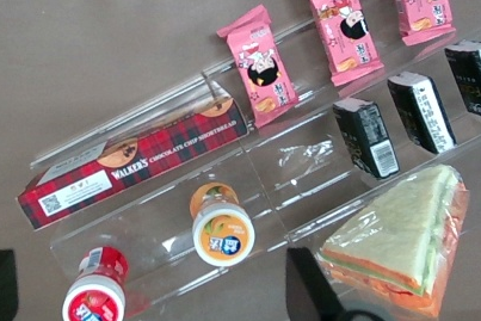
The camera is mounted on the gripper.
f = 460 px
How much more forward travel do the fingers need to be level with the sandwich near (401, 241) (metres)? About 0.194 metres
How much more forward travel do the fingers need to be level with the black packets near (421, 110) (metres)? About 0.282 metres
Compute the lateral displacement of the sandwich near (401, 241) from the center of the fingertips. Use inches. 7.0 inches right
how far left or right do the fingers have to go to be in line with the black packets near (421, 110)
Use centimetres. 23.3 centimetres right
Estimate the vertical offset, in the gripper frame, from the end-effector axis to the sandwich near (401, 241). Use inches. 3.4 inches down
